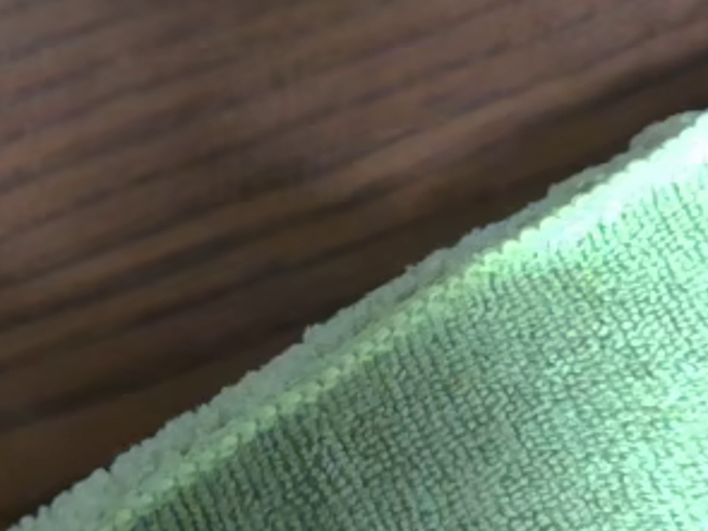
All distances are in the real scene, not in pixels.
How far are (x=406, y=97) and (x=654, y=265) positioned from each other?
1.67 inches

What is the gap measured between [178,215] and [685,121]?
0.240 ft

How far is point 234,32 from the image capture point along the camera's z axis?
0.121 metres

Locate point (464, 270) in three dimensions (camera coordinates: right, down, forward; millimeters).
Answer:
(14, 1, 111)

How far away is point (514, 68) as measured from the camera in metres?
0.128

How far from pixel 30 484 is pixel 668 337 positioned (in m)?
0.090

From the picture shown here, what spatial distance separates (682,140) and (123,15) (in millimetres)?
83

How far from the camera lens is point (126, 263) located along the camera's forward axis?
109mm

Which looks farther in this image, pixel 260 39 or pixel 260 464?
pixel 260 39

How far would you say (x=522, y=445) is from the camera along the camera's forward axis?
0.108 meters

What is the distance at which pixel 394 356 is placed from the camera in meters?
0.107

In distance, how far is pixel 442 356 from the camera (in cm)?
10.9

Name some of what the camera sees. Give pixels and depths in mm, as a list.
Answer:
- cloth (584,448): 110 mm

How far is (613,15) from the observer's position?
0.439 feet

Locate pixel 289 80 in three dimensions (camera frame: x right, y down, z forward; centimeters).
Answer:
(-1.0, -2.8, 12.1)

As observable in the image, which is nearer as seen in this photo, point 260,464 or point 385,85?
point 260,464

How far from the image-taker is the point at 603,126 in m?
0.129
